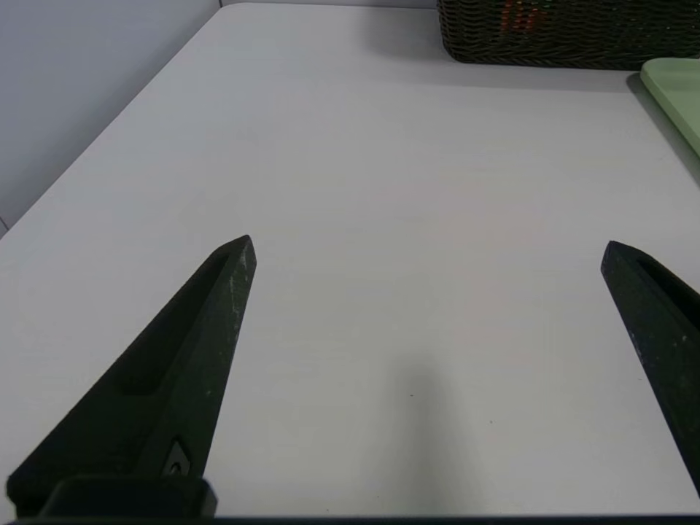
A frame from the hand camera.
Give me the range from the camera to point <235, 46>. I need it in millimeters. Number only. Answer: 480
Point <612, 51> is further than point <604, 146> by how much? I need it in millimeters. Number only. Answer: 82
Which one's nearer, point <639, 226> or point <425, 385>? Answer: point <425, 385>
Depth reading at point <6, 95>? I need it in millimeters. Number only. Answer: 305
